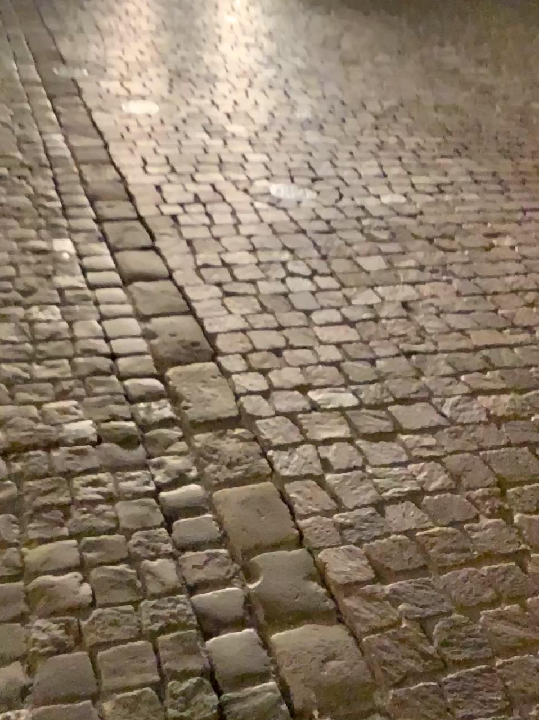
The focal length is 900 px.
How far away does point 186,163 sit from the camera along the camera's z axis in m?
3.60

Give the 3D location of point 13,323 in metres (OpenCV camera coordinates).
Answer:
(-0.69, -0.10, 2.40)

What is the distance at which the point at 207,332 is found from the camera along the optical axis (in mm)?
2472

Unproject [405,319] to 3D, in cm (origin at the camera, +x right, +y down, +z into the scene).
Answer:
(40, -12, 262)

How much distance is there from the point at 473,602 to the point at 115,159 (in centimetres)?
249

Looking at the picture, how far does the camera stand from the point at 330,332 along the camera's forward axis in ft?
8.27

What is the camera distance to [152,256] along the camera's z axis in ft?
9.36

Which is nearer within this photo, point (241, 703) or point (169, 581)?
point (241, 703)

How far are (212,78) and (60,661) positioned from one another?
379 centimetres

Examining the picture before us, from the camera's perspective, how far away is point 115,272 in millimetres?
2728

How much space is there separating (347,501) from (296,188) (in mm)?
1835

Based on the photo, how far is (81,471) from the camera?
6.26ft

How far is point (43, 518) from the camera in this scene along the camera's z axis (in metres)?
1.77

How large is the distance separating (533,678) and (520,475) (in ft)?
1.88

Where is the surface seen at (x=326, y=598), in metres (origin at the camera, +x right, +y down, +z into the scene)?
(0.10, 0.44, 1.67)

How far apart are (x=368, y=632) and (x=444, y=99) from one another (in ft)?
12.4

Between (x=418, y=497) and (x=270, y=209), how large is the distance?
1604mm

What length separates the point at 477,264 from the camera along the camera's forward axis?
9.86ft

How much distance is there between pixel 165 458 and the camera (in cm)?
198
